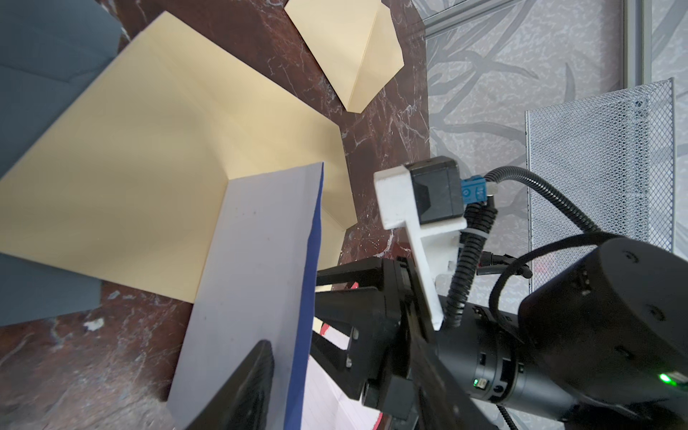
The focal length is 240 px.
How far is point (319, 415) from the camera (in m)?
0.236
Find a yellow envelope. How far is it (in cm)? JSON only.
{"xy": [111, 194], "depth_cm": 11.5}
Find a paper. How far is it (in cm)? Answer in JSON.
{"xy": [347, 32], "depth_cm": 29.1}
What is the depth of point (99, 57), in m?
0.112
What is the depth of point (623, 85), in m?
0.470
